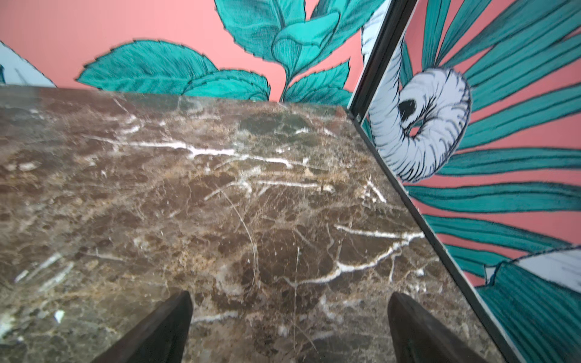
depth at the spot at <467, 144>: 27.6 cm
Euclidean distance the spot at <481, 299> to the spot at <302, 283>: 25.3 cm
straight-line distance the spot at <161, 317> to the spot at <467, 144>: 36.6 cm
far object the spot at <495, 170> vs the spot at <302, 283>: the spot at <495, 170>
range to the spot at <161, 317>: 7.4 cm
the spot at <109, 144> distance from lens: 26.5 cm
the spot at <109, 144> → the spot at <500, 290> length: 51.7 cm
